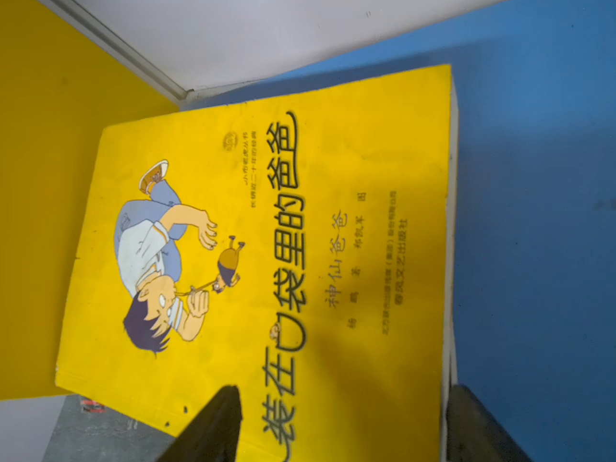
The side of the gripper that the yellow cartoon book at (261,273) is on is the left.
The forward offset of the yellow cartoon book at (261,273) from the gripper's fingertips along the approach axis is 46 millimetres.
